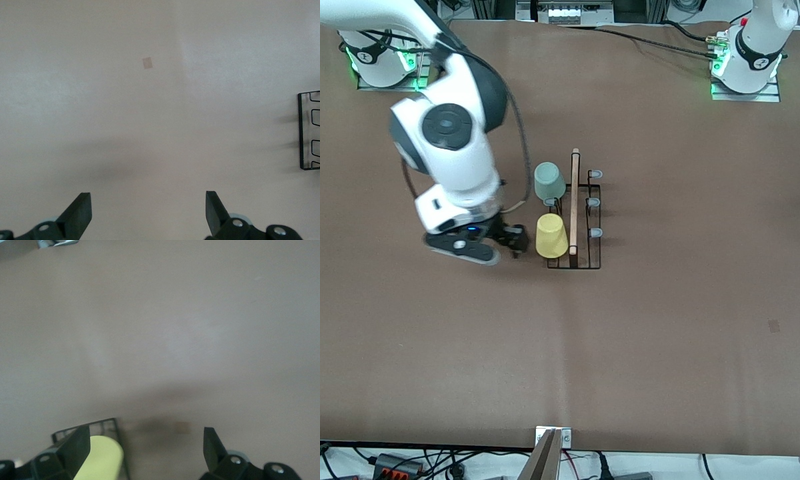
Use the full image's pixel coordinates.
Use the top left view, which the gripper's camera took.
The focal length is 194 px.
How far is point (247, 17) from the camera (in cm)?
52.8
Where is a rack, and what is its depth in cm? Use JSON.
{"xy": [309, 130], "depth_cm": 55.8}
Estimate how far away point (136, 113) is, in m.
0.565
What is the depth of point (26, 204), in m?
0.606
